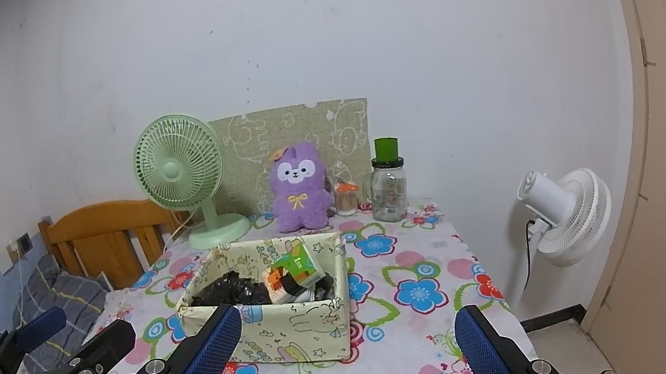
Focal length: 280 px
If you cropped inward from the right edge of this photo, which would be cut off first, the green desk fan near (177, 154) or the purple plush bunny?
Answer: The purple plush bunny.
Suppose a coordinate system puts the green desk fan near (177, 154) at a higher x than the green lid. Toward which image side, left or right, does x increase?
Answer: Left.
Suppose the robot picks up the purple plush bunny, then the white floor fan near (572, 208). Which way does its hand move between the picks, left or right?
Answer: Right.
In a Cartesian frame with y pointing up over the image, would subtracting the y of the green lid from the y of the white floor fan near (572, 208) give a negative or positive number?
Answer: Negative.
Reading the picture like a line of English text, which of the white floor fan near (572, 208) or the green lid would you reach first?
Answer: The green lid.
